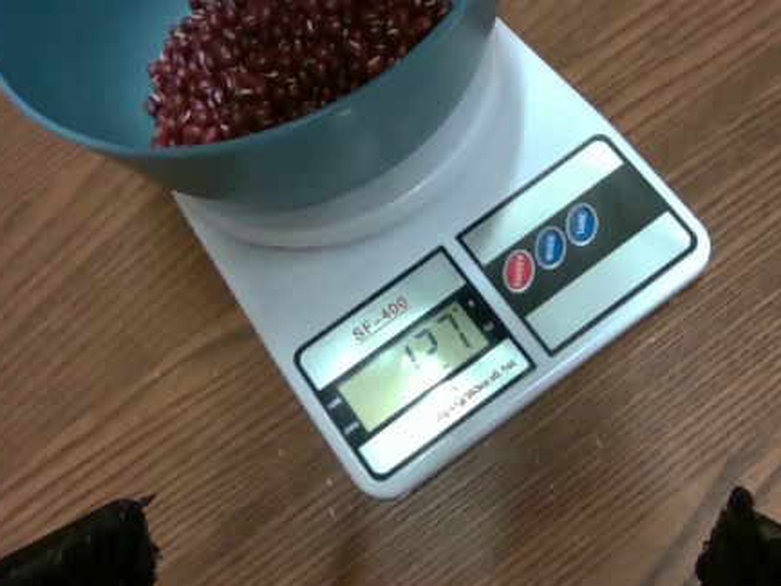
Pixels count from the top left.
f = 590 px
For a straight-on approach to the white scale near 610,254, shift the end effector 0.061 m to the right and 0.004 m up.
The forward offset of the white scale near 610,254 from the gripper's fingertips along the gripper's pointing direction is 0.128 m.
